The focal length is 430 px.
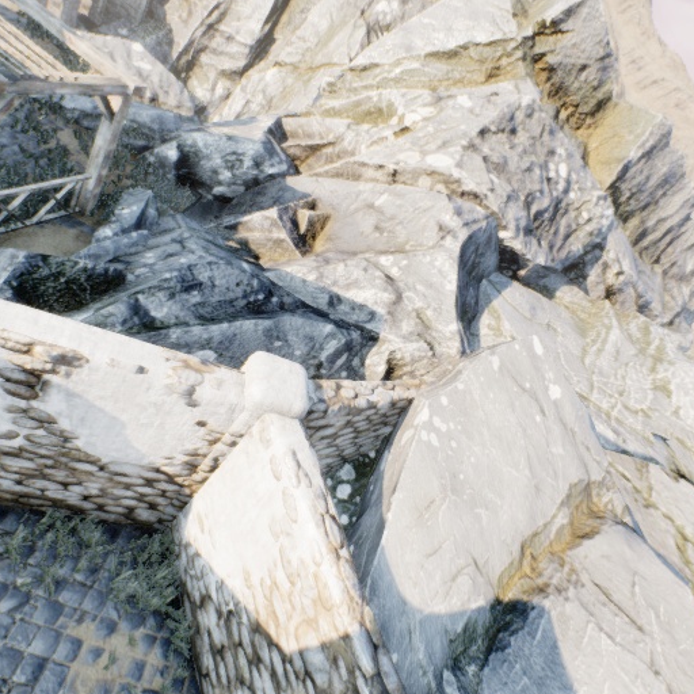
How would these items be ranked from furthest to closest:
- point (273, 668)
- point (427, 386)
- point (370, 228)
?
point (370, 228)
point (427, 386)
point (273, 668)

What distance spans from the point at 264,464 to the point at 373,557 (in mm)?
1664

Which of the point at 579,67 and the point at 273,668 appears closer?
the point at 273,668

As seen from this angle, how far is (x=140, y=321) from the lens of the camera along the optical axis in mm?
6361

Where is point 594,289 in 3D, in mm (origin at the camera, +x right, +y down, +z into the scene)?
(10230, -2375, 17575)

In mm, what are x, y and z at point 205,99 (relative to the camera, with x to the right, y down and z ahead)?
(-8818, -15466, 27381)

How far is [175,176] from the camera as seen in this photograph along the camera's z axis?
12471mm

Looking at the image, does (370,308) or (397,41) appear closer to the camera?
(370,308)

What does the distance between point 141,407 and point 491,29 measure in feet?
72.2

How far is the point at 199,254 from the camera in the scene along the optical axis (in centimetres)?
790

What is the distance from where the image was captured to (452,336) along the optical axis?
26.7ft

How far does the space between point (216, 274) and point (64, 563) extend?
15.4 ft

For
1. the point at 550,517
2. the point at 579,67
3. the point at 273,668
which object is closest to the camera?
the point at 273,668

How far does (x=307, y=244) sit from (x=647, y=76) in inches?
3084

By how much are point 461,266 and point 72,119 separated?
1074 centimetres

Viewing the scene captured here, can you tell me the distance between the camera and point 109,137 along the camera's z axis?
850cm

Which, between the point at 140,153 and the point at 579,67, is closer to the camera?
the point at 140,153

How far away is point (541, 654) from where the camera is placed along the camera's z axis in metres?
4.53

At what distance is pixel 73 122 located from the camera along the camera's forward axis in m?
11.6

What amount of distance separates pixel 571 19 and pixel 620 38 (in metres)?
66.6

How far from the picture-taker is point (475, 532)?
213 inches

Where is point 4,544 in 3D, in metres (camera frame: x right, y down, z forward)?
(-3.96, 2.29, 5.17)

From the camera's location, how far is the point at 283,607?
169 inches
